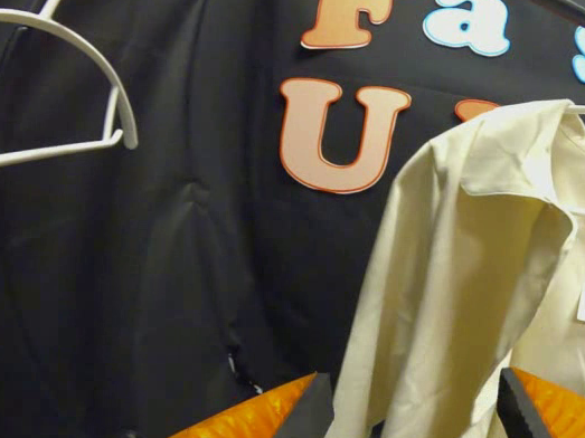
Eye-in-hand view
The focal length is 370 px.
distance from camera to the point at (238, 391) in m? Digits only.
Answer:
1.165
What distance is the point at (186, 40) from the camera at in m? Digits only.
Answer:
0.906
Work out how far the point at (229, 54) is from the camera's viewpoint. Report lengths in m. Digits only.
Answer:
0.993
The point at (315, 278) is how far from the camera in m? Digits only.
Answer:
1.058
